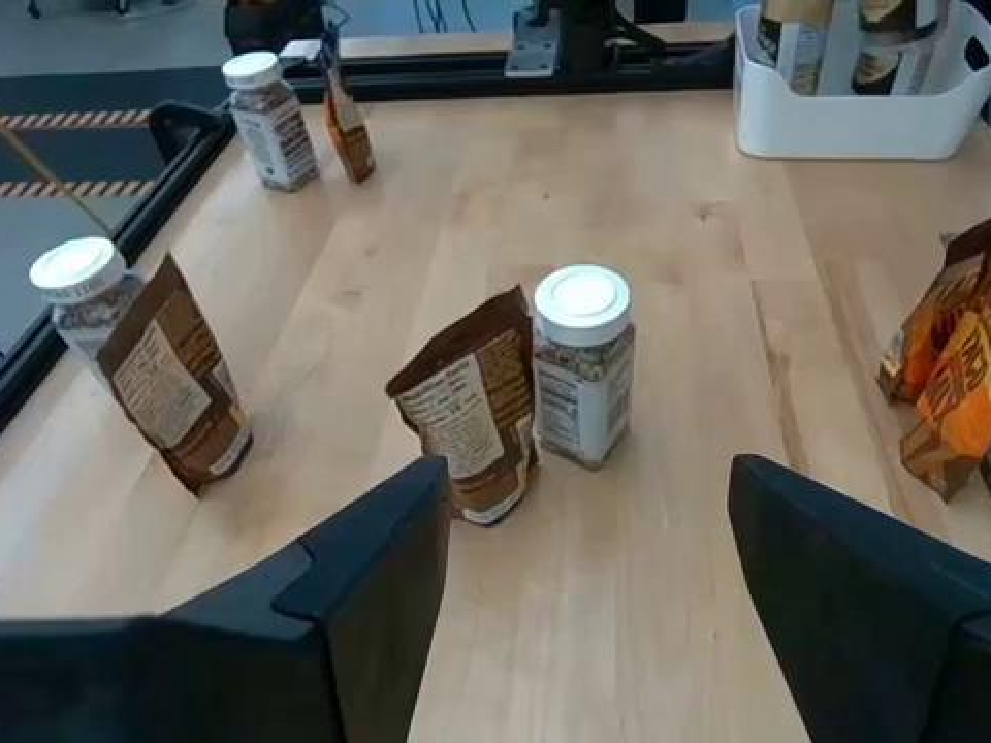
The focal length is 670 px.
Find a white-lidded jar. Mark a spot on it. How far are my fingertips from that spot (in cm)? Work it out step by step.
Where the fingertips would meet: at (586, 495), depth ≈ 11.0 cm
White-lidded jar: at (585, 337), depth ≈ 30.1 cm
Ahead = object depth - fingertip depth = 30.1 - 11.0 = 19.1 cm
Right of the fingertips ≈ 1.7 cm
Down from the fingertips ≈ -3.8 cm
Total distance = √(ahead² + right² + down²) = √(19.1² + 1.7² + (-3.8)²) = 19.5 cm
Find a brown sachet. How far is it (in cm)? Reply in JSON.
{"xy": [461, 391], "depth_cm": 29.8}
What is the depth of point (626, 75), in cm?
66.8
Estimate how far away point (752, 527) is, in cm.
9.6
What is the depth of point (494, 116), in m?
0.664
